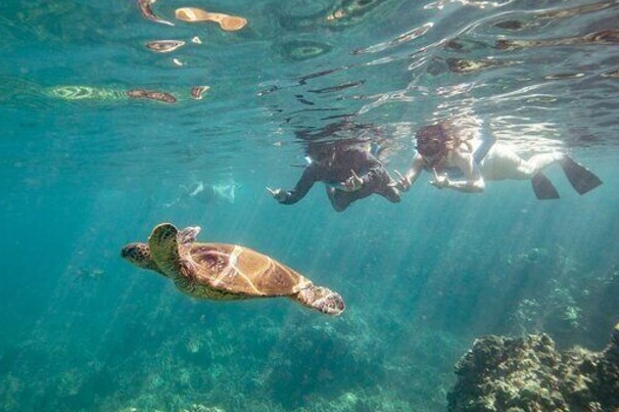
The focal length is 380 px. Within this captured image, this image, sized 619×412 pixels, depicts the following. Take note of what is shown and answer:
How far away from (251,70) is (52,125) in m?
13.8

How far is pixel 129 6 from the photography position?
9128 millimetres

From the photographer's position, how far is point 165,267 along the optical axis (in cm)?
351

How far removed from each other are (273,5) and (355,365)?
55.2ft

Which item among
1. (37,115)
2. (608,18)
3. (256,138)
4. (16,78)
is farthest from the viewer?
(256,138)

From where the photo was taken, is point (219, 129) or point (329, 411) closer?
point (329, 411)

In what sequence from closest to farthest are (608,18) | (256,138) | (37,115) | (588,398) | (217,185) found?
(588,398)
(608,18)
(37,115)
(256,138)
(217,185)

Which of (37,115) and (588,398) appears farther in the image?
(37,115)

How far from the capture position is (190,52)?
11.6 meters

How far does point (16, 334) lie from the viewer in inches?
1358

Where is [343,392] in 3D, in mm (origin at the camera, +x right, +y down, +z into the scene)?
(1671, 8963, 17997)

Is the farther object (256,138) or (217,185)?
(217,185)

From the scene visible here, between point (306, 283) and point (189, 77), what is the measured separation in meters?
11.1

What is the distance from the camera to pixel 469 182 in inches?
472

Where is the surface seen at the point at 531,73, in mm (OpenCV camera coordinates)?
(7304, -4342, 12415)

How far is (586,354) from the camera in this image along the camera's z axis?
6.42 metres

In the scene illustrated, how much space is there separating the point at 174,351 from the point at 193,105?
49.5 ft

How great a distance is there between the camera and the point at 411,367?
21.3 meters

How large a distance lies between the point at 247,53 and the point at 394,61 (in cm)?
447

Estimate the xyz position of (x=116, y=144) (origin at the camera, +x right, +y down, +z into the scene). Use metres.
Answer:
(-12.55, -3.97, 25.46)

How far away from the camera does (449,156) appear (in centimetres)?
1318

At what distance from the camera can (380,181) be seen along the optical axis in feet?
36.3

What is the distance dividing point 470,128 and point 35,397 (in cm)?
2840
